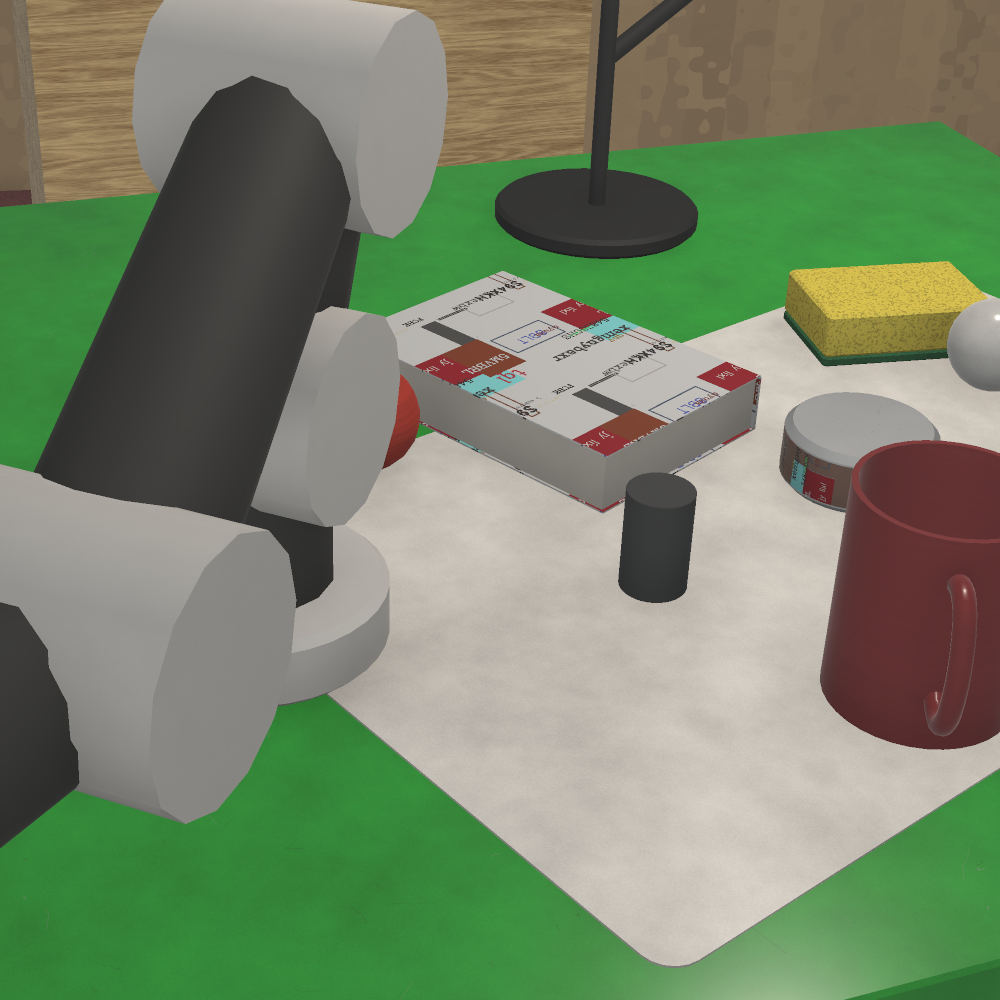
To pick up the cylinder at column 657, row 537, how wide is it across?
[A] 55 mm [B] 21 mm [C] 89 mm [D] 34 mm
D

the depth at the sponge?
[A] 632 mm [B] 1112 mm [C] 1956 mm
B

How long is the sponge in reality?
[A] 74 mm [B] 114 mm
B

Roughly how long would you say the cylinder at column 657, row 537 is?
[A] 114 mm [B] 204 mm [C] 64 mm
C

From where this photo was taken, how far away is the can at column 842, row 440?
[A] 965 mm [B] 1351 mm [C] 1892 mm
A

